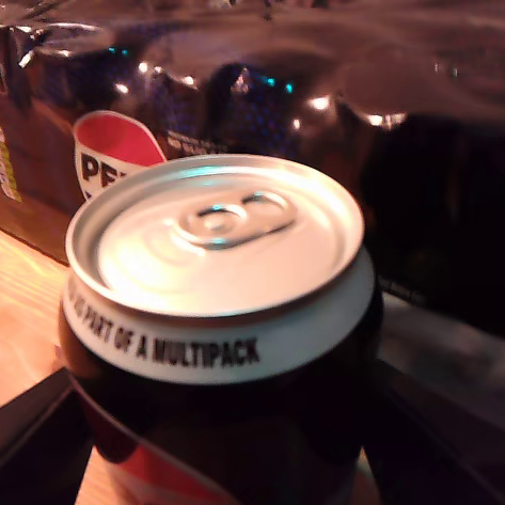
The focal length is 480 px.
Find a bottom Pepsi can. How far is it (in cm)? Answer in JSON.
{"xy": [220, 304], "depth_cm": 7.2}
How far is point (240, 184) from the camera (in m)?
0.10
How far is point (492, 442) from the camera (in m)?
0.08
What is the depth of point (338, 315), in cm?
7.5
